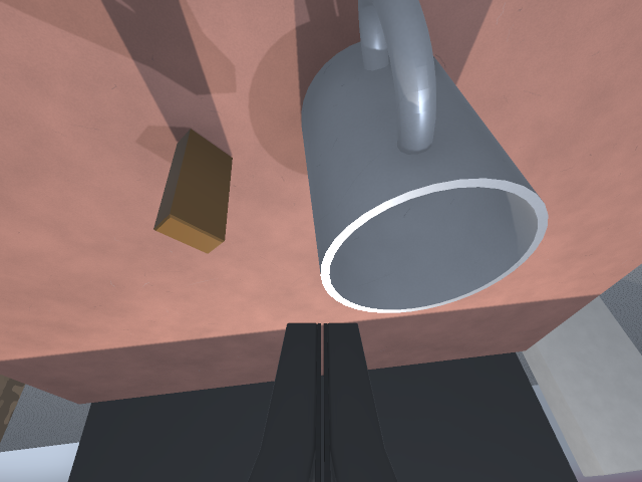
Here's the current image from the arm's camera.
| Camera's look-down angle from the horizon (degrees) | 38 deg |
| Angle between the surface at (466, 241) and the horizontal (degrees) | 90 deg |
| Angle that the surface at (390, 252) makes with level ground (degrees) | 90 deg |
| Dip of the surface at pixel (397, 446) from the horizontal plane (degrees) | 90 deg |
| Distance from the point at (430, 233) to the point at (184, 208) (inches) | 5 inches |
